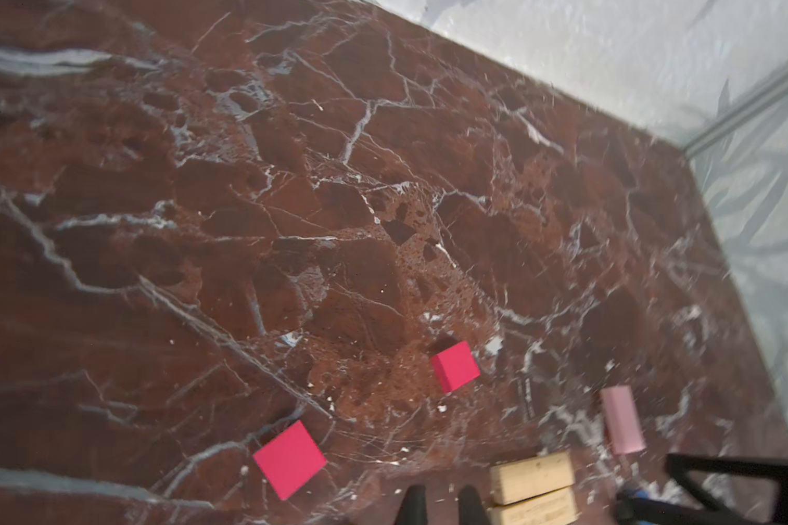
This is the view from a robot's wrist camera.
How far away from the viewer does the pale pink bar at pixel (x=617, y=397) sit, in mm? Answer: It's about 363 mm away.
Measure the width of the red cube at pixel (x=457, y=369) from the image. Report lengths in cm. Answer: Best guess: 3.3 cm.
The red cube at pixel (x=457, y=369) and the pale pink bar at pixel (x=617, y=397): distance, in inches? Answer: It comes to 7.5 in.
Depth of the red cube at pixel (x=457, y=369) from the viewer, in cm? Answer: Depth: 28.3 cm.
